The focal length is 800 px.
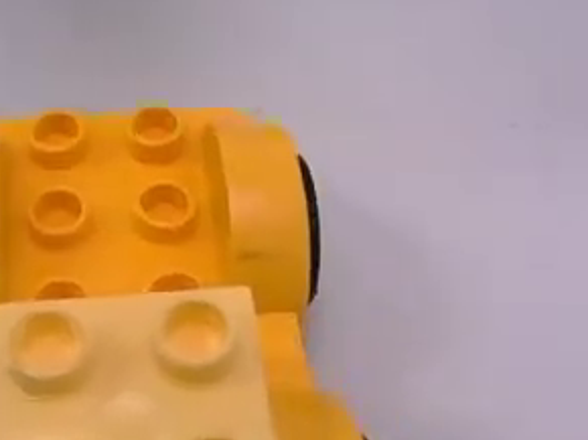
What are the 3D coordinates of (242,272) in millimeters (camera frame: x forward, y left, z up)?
(116, 8, -8)

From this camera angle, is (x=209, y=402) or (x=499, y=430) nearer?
(x=209, y=402)

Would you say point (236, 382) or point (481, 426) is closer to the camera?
point (236, 382)

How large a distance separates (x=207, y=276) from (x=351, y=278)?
3.8 cm

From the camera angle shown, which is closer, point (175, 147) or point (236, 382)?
point (236, 382)

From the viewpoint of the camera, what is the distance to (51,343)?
8.8 cm

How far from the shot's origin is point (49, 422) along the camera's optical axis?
3.23 inches

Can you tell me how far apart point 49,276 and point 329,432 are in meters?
0.047

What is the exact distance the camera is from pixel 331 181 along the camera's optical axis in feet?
0.530

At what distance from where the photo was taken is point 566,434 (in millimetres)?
137

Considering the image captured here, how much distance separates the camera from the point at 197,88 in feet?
0.563

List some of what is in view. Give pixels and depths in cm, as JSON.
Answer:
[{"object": "yellow car", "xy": [106, 226], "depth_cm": 12.1}]

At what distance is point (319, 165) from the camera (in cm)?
16.3

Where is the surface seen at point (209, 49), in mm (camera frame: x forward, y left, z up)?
(179, 19, 38)

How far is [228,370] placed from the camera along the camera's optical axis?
0.294 ft

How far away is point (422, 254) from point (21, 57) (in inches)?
3.74

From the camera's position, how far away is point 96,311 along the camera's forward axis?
92 mm
